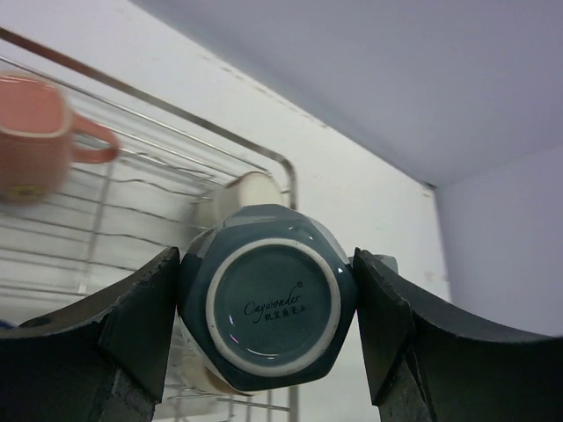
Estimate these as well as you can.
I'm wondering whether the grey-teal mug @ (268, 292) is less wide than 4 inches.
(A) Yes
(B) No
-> (A)
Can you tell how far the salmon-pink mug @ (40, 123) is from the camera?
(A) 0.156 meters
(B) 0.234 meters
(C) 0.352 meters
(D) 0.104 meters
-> (B)
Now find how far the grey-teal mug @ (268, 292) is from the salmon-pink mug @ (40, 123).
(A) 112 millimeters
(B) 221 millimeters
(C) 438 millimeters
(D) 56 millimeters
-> (B)
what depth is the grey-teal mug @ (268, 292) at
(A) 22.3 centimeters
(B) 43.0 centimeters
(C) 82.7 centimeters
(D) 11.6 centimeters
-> (D)
